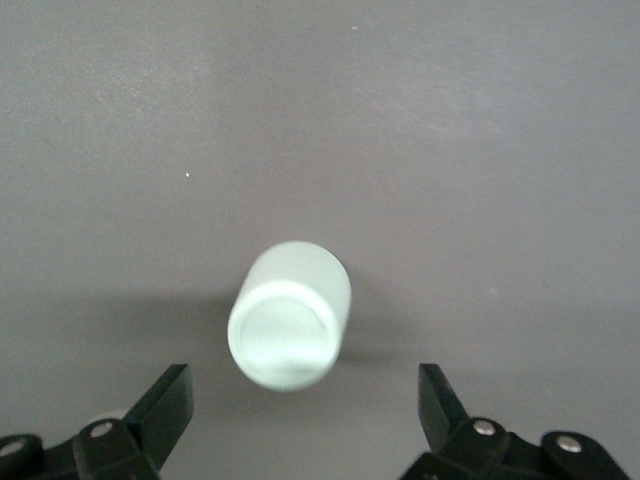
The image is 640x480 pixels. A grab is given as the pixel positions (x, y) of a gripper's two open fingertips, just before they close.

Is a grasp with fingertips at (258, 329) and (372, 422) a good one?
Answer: No

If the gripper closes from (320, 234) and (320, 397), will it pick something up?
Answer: Yes

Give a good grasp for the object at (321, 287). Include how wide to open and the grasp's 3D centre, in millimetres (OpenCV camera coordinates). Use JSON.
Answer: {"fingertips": [[222, 294], [359, 328]], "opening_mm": 74, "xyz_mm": [-16, 37, 204]}

